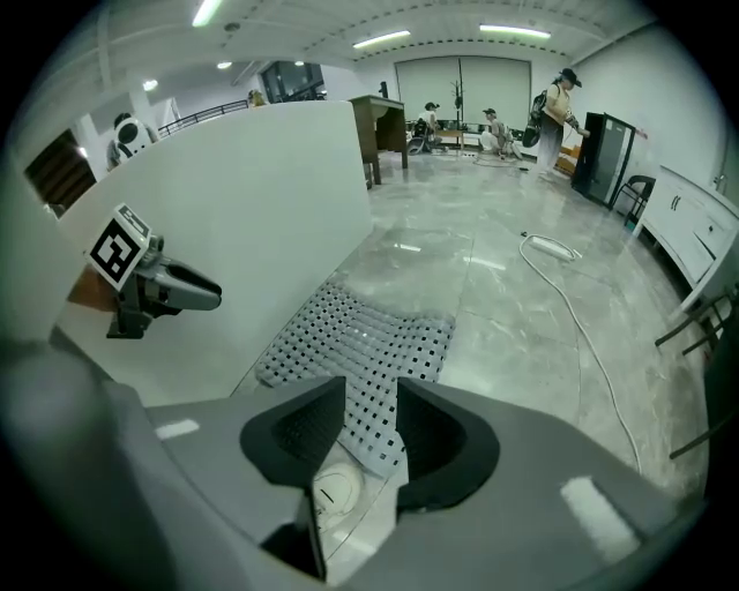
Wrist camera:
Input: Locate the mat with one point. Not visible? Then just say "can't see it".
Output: (357, 336)
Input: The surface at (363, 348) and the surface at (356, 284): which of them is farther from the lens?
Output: The surface at (356, 284).
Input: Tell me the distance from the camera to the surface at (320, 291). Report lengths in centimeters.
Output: 51.7 centimeters.
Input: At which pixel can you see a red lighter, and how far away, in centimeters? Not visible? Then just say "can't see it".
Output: can't see it
